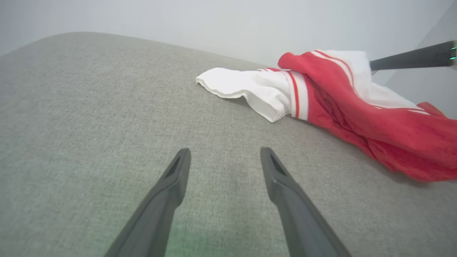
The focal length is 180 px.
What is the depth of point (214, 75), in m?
0.235
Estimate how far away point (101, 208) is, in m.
0.117
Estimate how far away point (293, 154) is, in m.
0.179
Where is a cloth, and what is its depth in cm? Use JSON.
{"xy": [402, 132], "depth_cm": 16.3}
